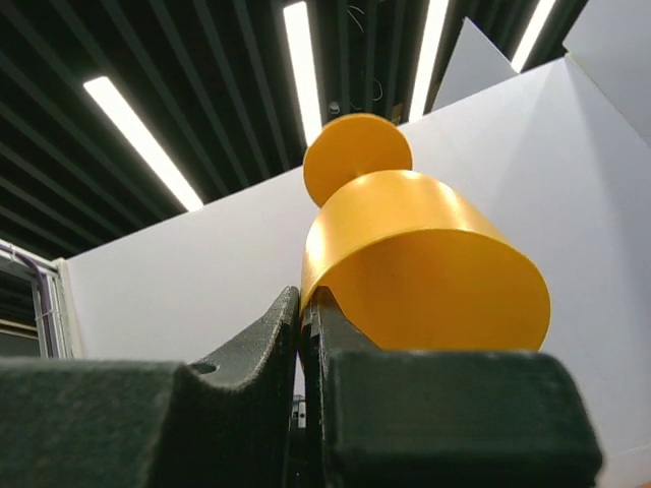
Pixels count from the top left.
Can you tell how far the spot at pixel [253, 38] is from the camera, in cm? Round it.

173 cm

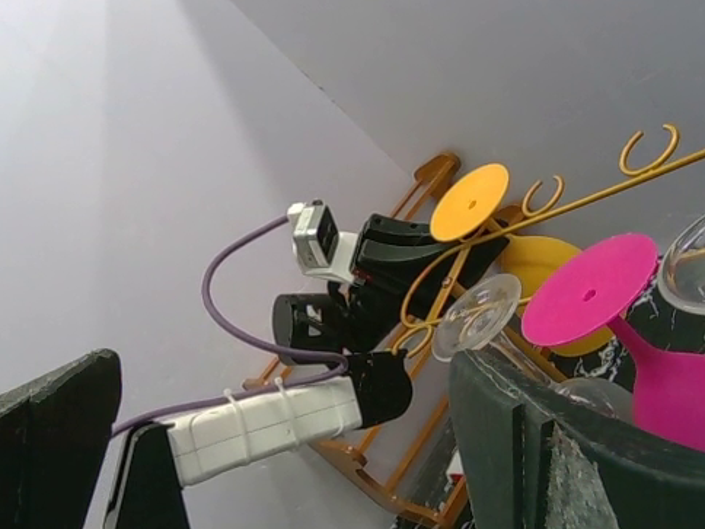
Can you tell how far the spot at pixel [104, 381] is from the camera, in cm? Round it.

13 cm

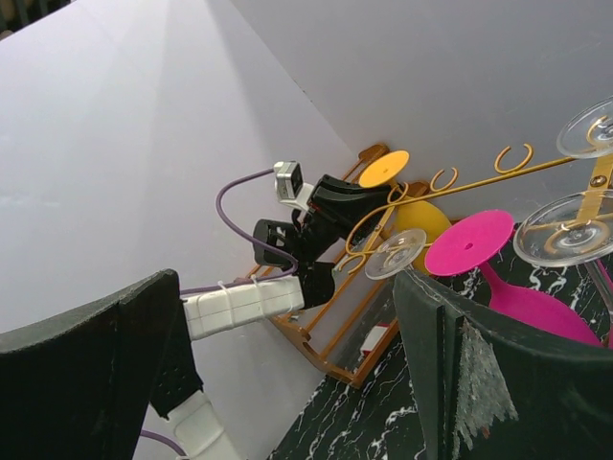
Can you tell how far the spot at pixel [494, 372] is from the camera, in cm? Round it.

8 cm

